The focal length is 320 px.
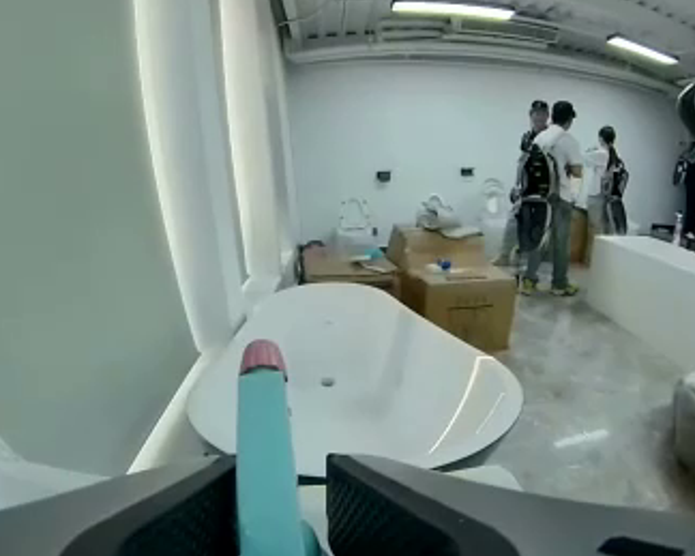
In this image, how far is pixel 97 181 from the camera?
22.92 inches

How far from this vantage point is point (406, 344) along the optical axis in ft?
3.792

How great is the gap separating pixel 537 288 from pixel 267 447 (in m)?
3.255

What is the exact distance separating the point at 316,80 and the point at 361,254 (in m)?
2.687

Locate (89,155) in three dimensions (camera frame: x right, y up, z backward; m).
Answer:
(-0.550, 0.280, -0.549)

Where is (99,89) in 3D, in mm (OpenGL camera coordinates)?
(-564, 464, -573)

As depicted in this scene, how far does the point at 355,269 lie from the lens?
177.1cm

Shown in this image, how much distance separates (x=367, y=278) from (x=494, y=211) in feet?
10.458

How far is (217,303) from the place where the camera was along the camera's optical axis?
990mm

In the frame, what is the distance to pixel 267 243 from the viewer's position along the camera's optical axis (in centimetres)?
195.9

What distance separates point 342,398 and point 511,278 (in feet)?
3.781

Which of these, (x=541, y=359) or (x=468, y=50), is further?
(x=468, y=50)

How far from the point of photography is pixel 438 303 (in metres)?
1.750

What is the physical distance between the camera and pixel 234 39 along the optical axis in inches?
62.36

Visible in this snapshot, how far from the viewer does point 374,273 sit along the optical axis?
1.704m

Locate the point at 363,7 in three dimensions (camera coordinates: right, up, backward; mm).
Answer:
(257, 2780, -2849)

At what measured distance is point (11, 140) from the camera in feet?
1.113

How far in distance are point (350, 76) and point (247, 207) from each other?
2670mm

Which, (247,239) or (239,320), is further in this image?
(247,239)

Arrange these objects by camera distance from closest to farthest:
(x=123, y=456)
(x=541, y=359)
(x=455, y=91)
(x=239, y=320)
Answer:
(x=123, y=456), (x=239, y=320), (x=541, y=359), (x=455, y=91)

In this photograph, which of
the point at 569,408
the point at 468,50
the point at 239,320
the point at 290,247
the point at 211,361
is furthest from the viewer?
the point at 468,50

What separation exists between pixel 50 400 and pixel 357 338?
1217 millimetres

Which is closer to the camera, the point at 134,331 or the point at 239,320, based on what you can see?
the point at 134,331
